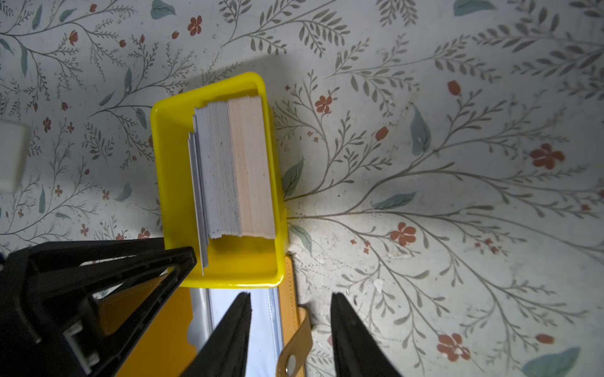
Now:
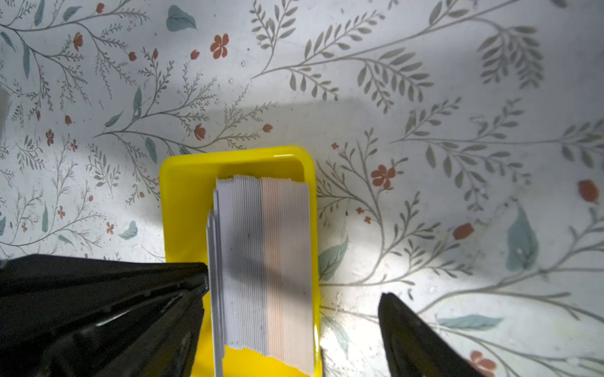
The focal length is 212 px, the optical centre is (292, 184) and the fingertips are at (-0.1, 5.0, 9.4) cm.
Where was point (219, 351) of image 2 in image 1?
[204, 239]
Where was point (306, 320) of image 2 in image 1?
[267, 196]
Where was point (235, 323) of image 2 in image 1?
[214, 215]
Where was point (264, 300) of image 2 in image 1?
[235, 190]
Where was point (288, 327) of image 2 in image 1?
[255, 205]
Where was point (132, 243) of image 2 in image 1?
[127, 203]
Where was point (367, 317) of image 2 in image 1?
[323, 217]
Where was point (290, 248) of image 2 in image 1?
[252, 145]
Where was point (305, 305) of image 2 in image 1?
[265, 185]
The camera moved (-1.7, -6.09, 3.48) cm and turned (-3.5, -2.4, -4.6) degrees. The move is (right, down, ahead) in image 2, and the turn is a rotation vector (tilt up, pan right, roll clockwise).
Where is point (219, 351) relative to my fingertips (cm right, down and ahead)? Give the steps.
Same point in image 1: (204, 239)
Lens distortion: small
Corrected for the turn = (204, 239) rotated by (3.5, 2.4, 4.6) degrees = (212, 218)
Disparity in y = 218 - 351 = -133 px
Pixels from centre = 218 - 184 = 34 px
Depth = (focal length * move down - pixels from centre * move ahead) / disparity = (212 * (-6.09) - 34 * 3.48) / (-133) = (-1291.08 - 118.32) / (-133) = -1409.4 / (-133) = 10.6 cm
Right of the camera: about -3.6 cm
Down from the camera: about 7.9 cm
From the fingertips = (right, down, depth) - fingertips = (-3.6, 7.9, 10.6) - (-0.1, 5.0, 9.4) = (-3.5, 2.9, 1.2) cm
Is that point where the fingertips would close? no
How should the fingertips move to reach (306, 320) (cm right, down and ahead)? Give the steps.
Same point in image 1: (267, 196)
Lens distortion: small
Corrected for the turn = (267, 196) rotated by (3.5, 2.4, 4.6) degrees = (276, 181)
Disparity in y = 181 - 320 = -139 px
Pixels from centre = 181 - 184 = -3 px
Depth = (focal length * move down - pixels from centre * move ahead) / disparity = (212 * (-6.09) - (-3) * 3.48) / (-139) = (-1291.08 - (-10.44)) / (-139) = -1280.64 / (-139) = 9.2 cm
Right of the camera: about 0.6 cm
Down from the camera: about 5.6 cm
From the fingertips = (right, down, depth) - fingertips = (0.6, 5.6, 9.2) - (-0.1, 5.0, 9.4) = (0.7, 0.6, -0.2) cm
Is that point where the fingertips would close? yes
